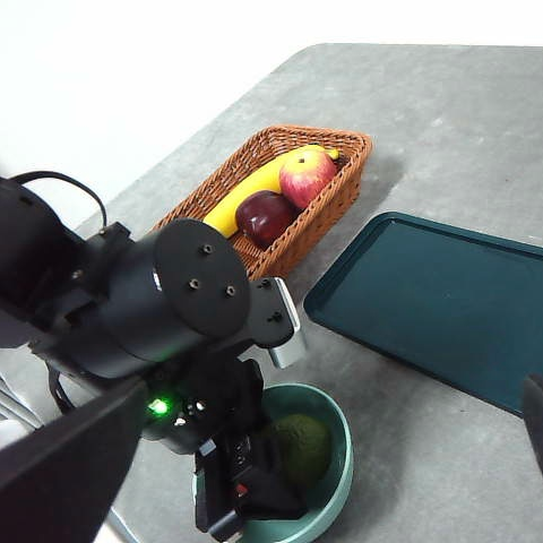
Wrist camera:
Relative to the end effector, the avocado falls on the left.
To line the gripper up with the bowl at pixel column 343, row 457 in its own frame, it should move 0.7 centimetres right and 19.2 centimetres down.
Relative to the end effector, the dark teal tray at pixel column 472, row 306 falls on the right.
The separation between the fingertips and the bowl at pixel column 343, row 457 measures 27.5 centimetres.
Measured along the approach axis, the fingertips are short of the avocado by 19.3 centimetres.
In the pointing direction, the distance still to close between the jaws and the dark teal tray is 31.6 centimetres.
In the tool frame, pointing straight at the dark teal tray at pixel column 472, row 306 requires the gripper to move down.
